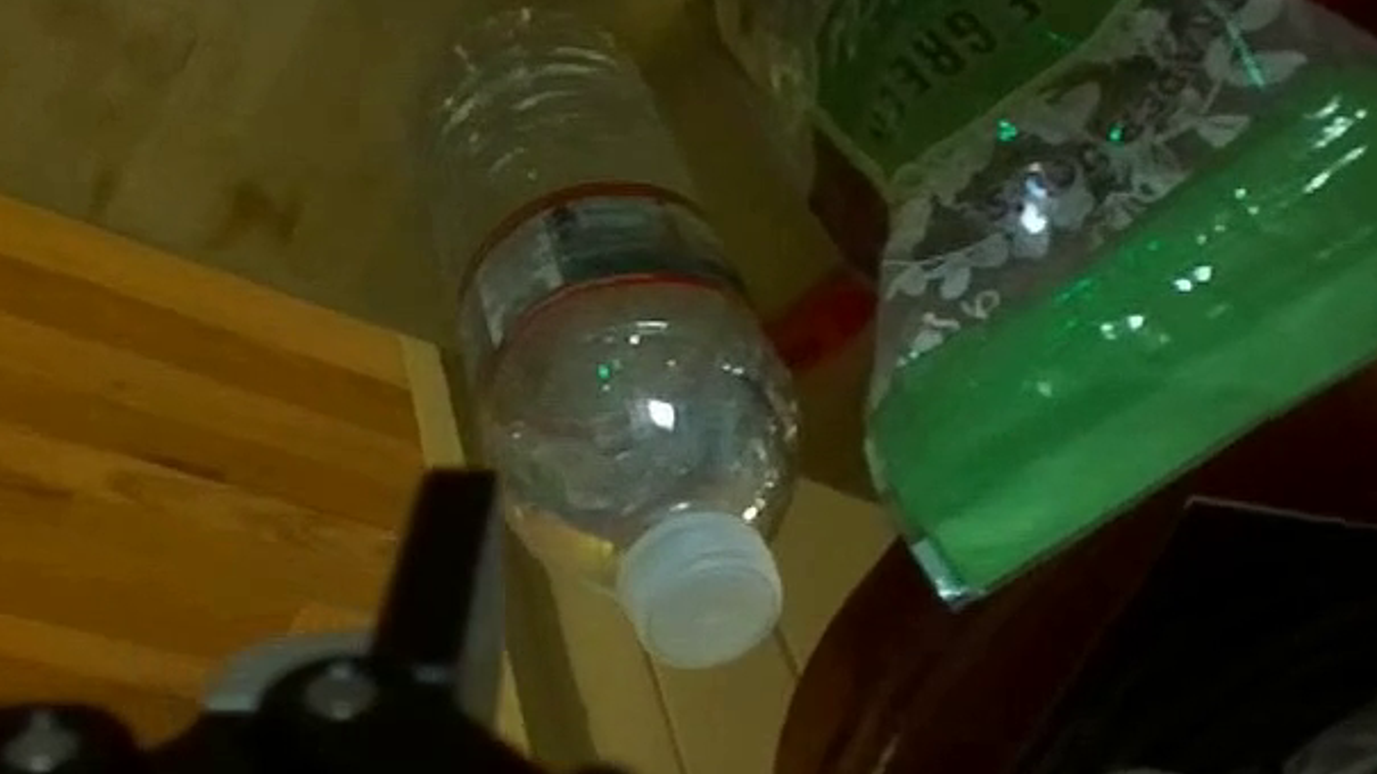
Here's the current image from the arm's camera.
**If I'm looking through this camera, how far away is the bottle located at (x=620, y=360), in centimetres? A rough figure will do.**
31 centimetres.

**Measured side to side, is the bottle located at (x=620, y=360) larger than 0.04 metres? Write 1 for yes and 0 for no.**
1

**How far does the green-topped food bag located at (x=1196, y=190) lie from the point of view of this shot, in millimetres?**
285 millimetres.

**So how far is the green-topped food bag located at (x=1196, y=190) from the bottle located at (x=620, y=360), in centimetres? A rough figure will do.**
11 centimetres.

